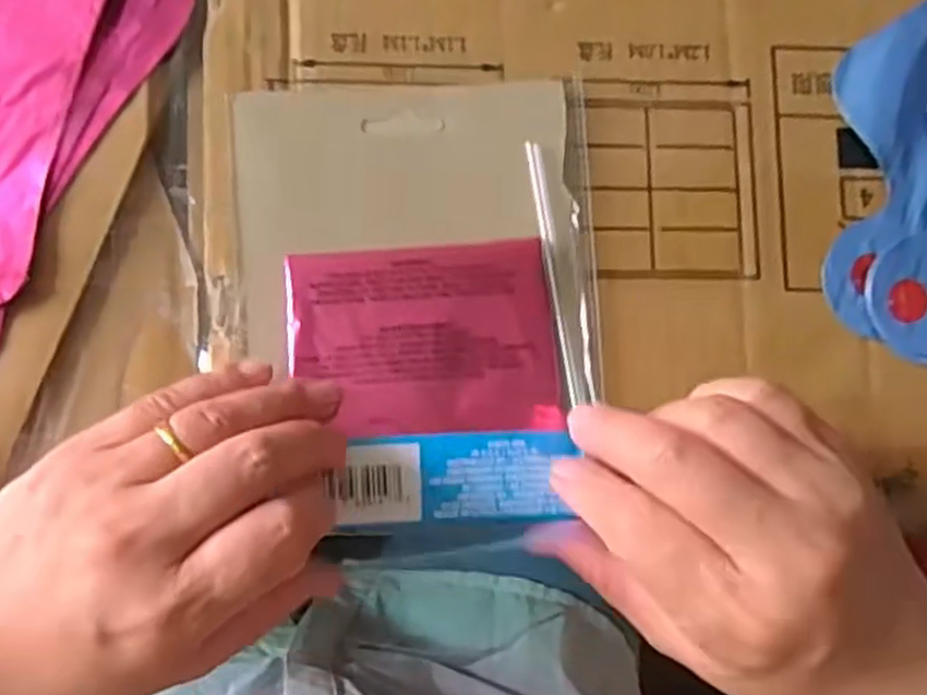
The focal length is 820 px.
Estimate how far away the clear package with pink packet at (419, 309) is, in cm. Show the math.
Edge pixels: (422, 87), (425, 570)
Physical size: about 16.3 cm
Size in pixels = sqrt((425 - 422)^2 + (570 - 87)^2) = 483 px
Depth = focal length * physical size / size in pixels = 820 * 16.3 / 483 = 27.7 cm
